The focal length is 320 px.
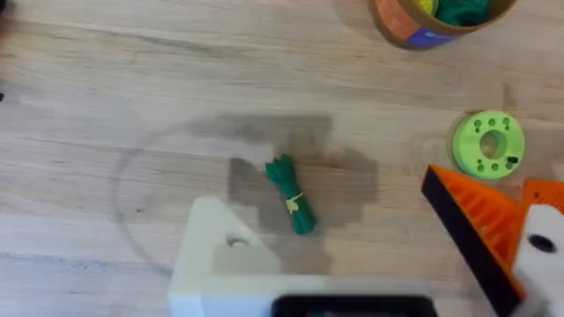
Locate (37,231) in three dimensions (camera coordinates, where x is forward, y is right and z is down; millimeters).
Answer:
(384, -290, 83)

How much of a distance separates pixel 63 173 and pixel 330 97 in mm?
340

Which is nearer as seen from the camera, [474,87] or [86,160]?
[86,160]

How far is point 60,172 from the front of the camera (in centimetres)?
38.5

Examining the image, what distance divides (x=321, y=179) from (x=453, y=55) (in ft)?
0.789

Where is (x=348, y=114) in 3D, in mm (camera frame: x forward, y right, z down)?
(413, 89, -61)

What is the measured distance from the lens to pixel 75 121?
1.265ft

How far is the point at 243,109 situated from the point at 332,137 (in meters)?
0.119

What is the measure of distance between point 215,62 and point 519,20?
1.340 feet

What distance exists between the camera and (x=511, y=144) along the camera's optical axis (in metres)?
0.411

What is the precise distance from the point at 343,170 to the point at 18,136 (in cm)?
39.5

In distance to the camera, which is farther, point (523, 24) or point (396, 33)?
point (523, 24)

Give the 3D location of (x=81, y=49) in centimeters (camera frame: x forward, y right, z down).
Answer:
(38.4, -23.7, -13.4)

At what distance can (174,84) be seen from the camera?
0.394m

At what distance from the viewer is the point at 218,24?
397mm

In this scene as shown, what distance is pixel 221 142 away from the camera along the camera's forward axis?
400 mm

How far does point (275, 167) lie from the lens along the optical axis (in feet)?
1.264

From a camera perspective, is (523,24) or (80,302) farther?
(523,24)

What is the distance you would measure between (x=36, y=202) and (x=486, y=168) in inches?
21.88

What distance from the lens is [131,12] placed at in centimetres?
38.9

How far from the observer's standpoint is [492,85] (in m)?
0.429
